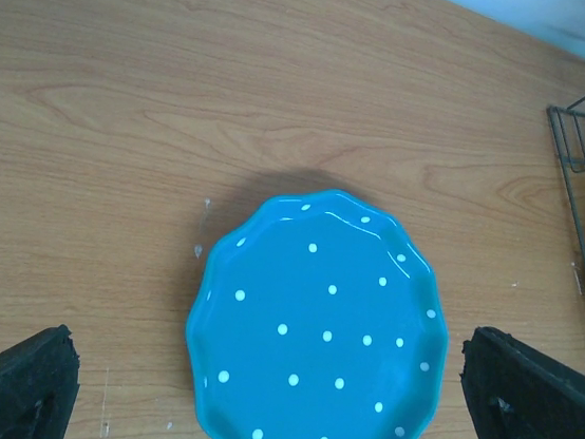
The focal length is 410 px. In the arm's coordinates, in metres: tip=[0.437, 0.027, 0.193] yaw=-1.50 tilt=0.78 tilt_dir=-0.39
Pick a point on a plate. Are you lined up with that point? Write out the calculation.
Plate: at (320, 328)
Going straight down, the gripper lands at: (154, 325)
Error right in the picture ≈ 0.112 m
Error up in the picture ≈ -0.004 m
Picture right, in the arm's axes = (cos(yaw), sin(yaw)) = (cos(-1.50), sin(-1.50)) = (0.071, -0.997)
Picture up, in the arm's axes = (-sin(yaw), cos(yaw)) = (0.997, 0.071)
Move = error right × picture right + error up × picture up = 0.112 × (0.071, -0.997) + (-0.004) × (0.997, 0.071) = (0.004, -0.112) m
New position = tip + move = (0.437, 0.027) + (0.004, -0.112) = (0.441, -0.085) m
Distance to move = √(0.004² + (-0.112)²) = 0.112 m
Lined up (within 0.02 m)? 0.112 ≥ 0.02, so no
